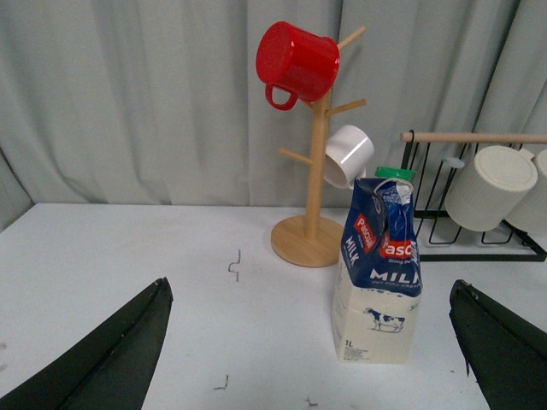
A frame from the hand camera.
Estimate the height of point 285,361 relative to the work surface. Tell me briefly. Measured up from the work surface, point 285,361 is at 0.0 cm.
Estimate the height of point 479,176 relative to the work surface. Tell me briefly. Point 479,176 is 14.5 cm above the work surface.
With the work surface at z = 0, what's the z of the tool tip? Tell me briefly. The fingertips are 25.0 cm off the work surface.
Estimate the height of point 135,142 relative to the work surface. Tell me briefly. Measured up from the work surface, point 135,142 is at 13.2 cm.
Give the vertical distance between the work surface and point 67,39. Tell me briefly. Measured up from the work surface, point 67,39 is at 28.3 cm.
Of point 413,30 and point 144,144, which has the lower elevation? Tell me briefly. Of point 413,30 and point 144,144, point 144,144 is lower.
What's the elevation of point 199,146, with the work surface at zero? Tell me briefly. Point 199,146 is 12.8 cm above the work surface.
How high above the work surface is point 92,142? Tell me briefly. Relative to the work surface, the height of point 92,142 is 13.5 cm.
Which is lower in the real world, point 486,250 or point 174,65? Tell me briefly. Of point 486,250 and point 174,65, point 486,250 is lower.
